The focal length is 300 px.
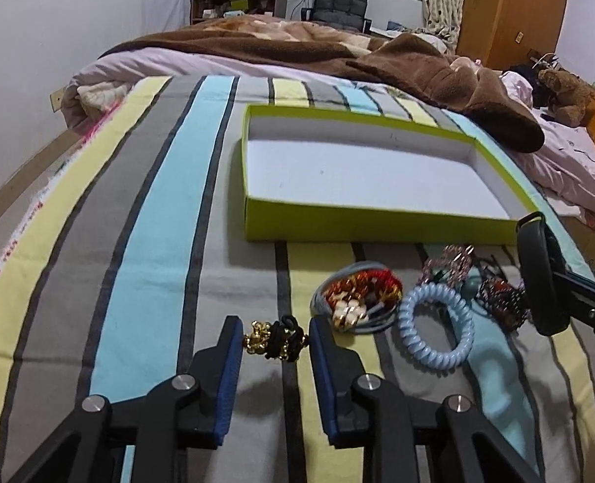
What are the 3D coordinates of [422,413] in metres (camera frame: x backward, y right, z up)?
(-0.069, 0.035, -0.047)

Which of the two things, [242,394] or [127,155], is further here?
[127,155]

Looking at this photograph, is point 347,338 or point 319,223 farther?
point 319,223

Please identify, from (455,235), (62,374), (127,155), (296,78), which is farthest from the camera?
(296,78)

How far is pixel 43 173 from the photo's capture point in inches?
38.74

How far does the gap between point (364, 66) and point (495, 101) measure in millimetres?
328

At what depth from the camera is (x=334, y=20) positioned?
6.561 feet

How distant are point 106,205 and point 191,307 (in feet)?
0.37

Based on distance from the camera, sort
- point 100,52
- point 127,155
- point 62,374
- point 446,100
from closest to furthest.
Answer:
point 62,374, point 127,155, point 446,100, point 100,52

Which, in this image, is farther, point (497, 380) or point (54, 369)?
point (497, 380)

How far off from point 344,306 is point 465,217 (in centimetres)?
11.7

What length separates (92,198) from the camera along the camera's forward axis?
19.5cm

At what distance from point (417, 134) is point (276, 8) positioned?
2422 millimetres

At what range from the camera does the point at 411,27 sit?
2027mm

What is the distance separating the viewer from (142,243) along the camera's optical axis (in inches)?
6.90

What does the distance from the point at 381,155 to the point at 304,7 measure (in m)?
2.62

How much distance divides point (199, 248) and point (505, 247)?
259 mm

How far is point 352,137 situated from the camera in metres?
0.30

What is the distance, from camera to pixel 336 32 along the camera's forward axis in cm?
101.2

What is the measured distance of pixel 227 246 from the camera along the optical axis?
18.5 centimetres

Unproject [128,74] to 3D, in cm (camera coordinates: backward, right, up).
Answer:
(-51.7, -36.2, 37.2)

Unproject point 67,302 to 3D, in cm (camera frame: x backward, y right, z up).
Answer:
(-13.6, -13.2, -3.5)

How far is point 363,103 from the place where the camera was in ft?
1.30
